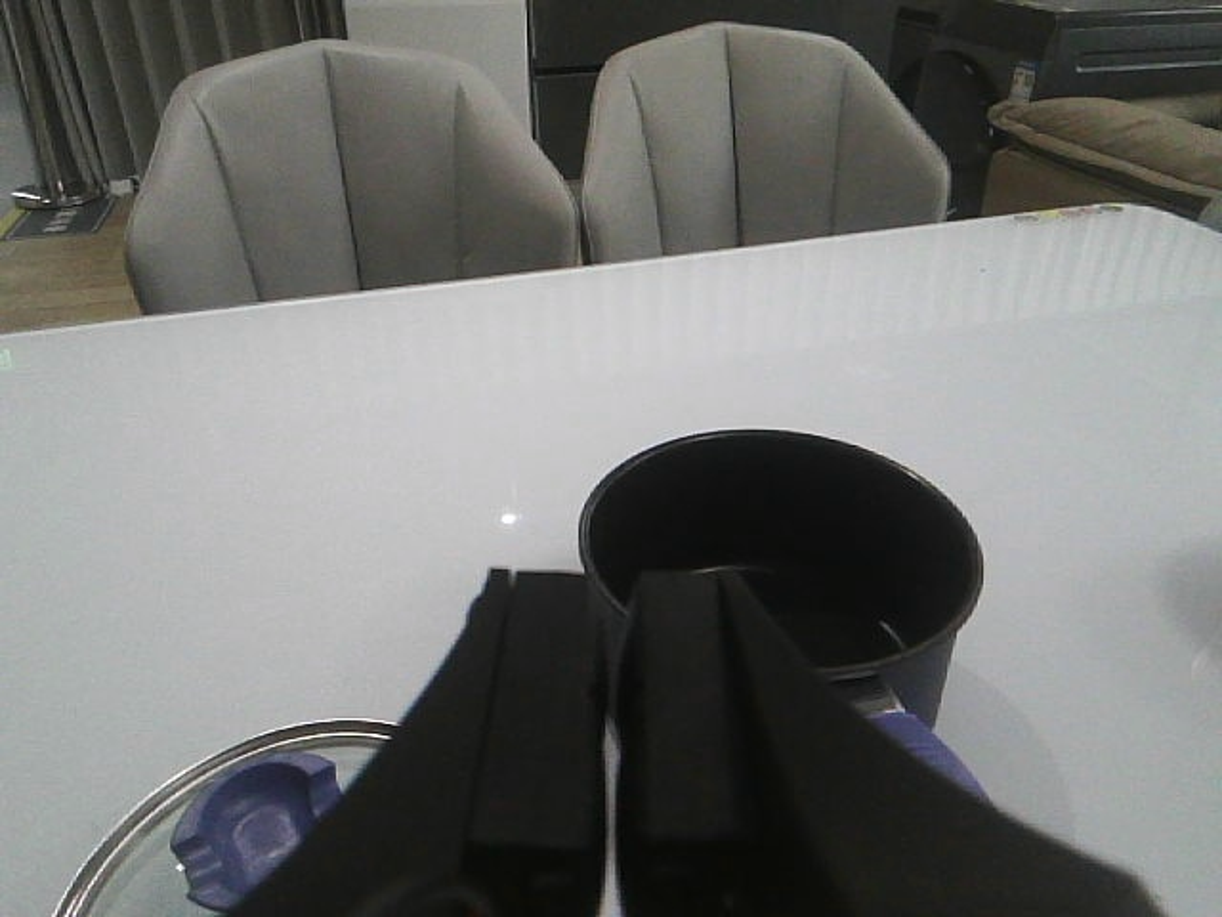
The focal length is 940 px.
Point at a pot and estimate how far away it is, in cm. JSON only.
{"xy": [783, 554], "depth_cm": 51.1}
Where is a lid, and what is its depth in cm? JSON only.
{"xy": [224, 820], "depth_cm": 33.3}
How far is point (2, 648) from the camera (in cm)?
48.8
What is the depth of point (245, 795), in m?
0.342
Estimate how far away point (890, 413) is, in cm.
69.4
